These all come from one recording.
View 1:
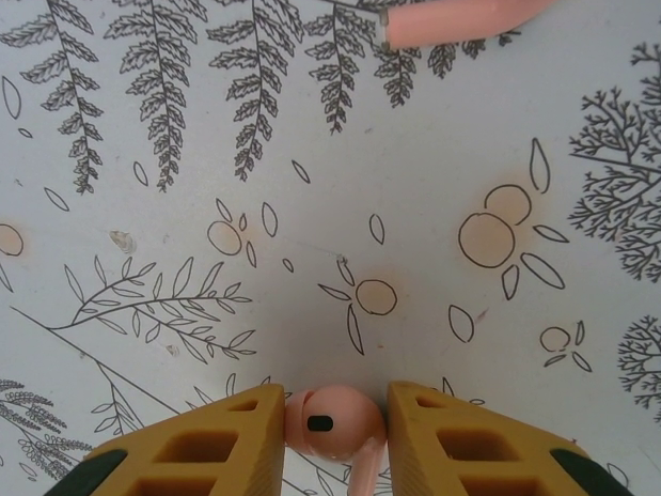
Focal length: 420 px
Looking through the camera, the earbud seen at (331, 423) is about 86 millimetres away.
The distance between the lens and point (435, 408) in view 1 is 77 millimetres.
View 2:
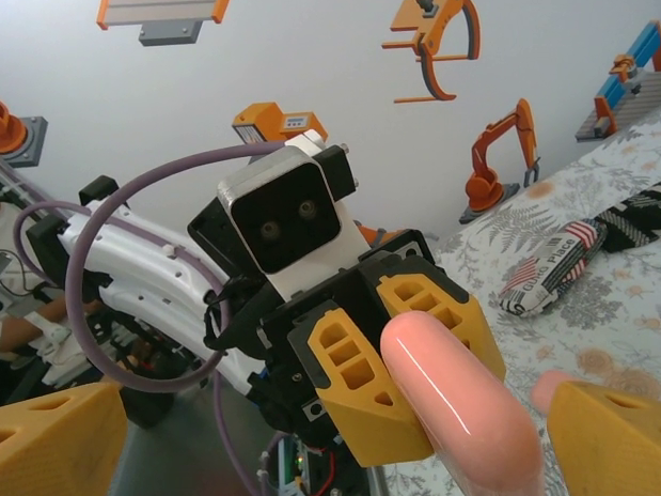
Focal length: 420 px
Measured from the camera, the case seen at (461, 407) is 101 millimetres away.
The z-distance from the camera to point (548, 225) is 598 millimetres.
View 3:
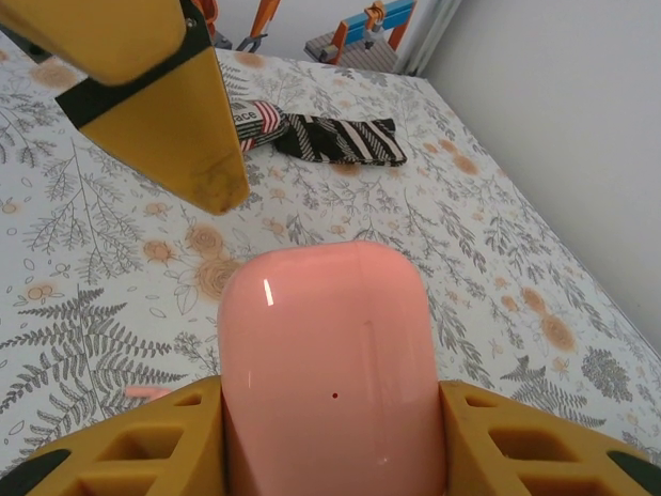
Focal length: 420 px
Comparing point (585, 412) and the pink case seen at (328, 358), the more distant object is point (585, 412).
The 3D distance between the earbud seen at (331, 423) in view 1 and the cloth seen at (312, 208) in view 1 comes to 44 millimetres.
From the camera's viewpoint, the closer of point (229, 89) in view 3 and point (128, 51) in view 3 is point (128, 51) in view 3.
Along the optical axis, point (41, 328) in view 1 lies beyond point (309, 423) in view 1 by 21 millimetres.
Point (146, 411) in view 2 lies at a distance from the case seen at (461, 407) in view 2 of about 804 millimetres.
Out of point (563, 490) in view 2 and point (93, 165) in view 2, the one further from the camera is point (93, 165) in view 2.
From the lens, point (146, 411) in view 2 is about 767 millimetres away.
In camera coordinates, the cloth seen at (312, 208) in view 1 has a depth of 84 millimetres.
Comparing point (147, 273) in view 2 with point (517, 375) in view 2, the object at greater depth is point (517, 375) in view 2.
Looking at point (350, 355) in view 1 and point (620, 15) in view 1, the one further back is point (350, 355) in view 1.
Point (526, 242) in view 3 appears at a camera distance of 521 millimetres.
